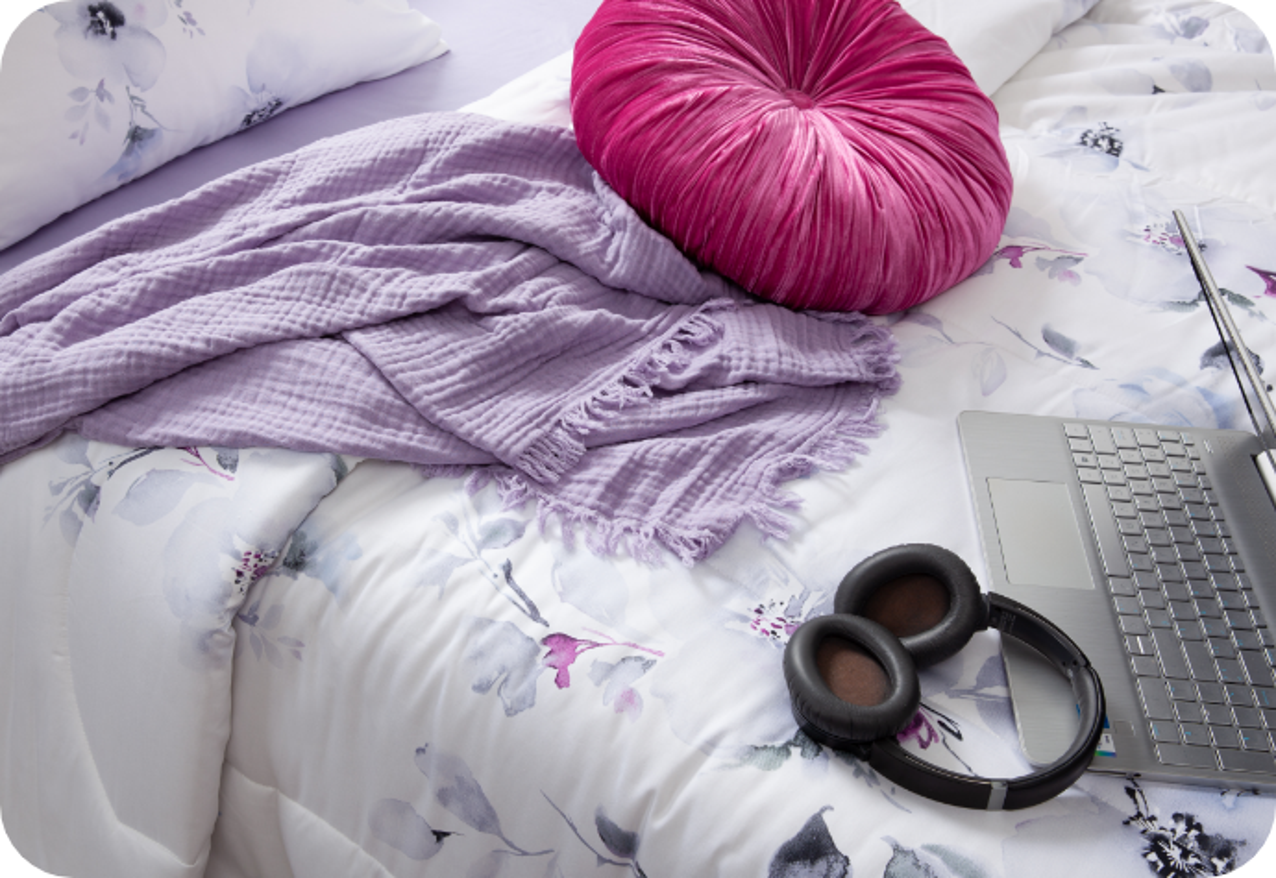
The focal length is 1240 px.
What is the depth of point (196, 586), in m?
0.914
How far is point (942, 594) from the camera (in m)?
0.883
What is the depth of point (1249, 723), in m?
0.842
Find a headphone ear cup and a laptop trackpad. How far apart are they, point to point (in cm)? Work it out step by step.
Headphone ear cup: at (918, 599), depth ≈ 88.4 cm
Laptop trackpad: at (1038, 535), depth ≈ 95.8 cm
Difference across the image ≈ 11.6 cm
Depth difference = 95.8 - 88.4 = 7.4 cm
Distance = sqrt(difference across the image^2 + depth difference^2) = sqrt(11.6^2 + 7.4^2) = 13.8 cm
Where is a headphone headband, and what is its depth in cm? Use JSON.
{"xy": [1034, 780], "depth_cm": 77.6}
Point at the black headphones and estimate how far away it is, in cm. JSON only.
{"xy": [907, 638], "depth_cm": 85.7}
